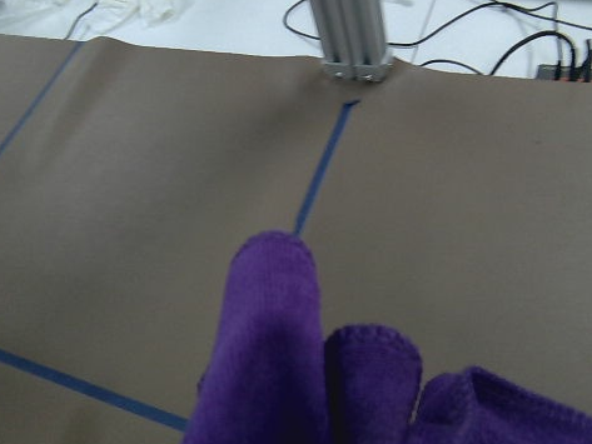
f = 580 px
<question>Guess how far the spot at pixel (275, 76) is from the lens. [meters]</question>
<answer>Approximately 0.644 meters.</answer>
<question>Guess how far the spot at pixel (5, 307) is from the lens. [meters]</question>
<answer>Approximately 0.561 meters.</answer>
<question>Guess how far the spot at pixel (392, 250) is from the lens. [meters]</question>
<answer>Approximately 0.490 meters.</answer>
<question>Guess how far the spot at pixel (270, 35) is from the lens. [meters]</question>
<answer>Approximately 0.855 meters.</answer>
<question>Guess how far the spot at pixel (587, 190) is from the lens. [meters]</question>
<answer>Approximately 0.474 meters.</answer>
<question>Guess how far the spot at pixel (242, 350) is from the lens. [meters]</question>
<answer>Approximately 0.137 meters.</answer>
